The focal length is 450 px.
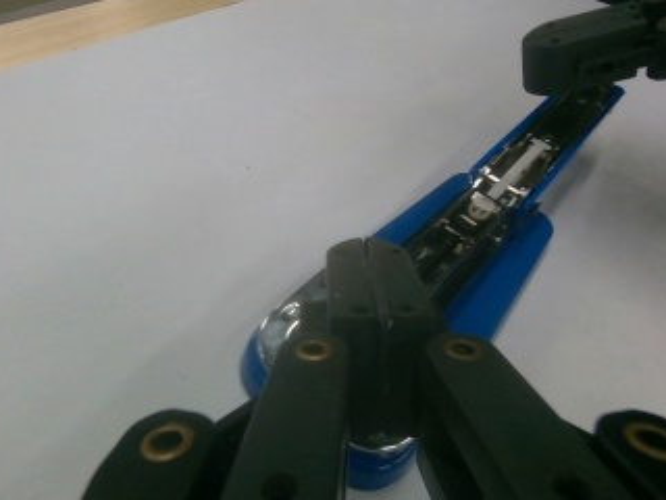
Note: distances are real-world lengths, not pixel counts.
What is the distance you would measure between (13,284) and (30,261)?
1.0 cm

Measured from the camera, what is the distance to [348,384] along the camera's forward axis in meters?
0.067

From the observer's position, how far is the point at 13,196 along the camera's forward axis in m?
0.173

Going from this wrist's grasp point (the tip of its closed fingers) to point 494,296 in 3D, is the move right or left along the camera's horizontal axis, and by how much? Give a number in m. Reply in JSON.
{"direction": "right", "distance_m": 0.050}

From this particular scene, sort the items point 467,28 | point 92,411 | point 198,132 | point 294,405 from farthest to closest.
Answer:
point 467,28 > point 198,132 > point 92,411 > point 294,405

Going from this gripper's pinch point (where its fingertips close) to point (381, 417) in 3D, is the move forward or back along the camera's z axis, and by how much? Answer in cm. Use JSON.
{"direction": "back", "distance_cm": 3.1}

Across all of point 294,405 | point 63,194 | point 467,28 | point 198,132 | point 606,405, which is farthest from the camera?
point 467,28

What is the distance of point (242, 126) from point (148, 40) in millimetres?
104

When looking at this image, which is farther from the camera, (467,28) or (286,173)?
(467,28)

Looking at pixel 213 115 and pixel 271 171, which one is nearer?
pixel 271 171

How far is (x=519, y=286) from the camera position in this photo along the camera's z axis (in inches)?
6.47

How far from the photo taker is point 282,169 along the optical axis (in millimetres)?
205

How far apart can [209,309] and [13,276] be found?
68 millimetres

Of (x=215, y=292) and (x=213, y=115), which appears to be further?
(x=213, y=115)

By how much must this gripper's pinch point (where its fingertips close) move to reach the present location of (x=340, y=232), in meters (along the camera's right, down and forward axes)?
(-0.003, -0.015, 0.070)

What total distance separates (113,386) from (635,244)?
214 millimetres

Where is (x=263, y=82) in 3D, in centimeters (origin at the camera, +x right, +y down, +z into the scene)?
(-3.9, -9.5, 25.4)

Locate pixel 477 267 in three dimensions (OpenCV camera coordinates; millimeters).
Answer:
(47, 6, 148)

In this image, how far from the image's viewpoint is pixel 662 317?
0.176 m

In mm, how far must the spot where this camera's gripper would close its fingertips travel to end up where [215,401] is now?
57

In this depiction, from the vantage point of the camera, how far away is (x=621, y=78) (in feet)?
0.564

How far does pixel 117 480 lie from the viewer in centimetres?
5.2

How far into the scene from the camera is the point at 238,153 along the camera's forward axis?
0.686 ft

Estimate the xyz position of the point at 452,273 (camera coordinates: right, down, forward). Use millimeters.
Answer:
(36, 7, 138)

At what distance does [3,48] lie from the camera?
0.282m

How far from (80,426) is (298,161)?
138mm
